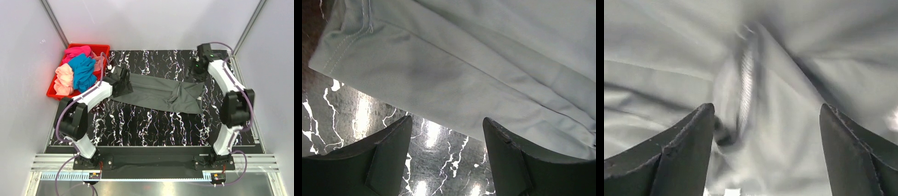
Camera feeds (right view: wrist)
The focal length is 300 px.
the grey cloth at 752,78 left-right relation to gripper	left
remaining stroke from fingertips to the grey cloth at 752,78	8 centimetres
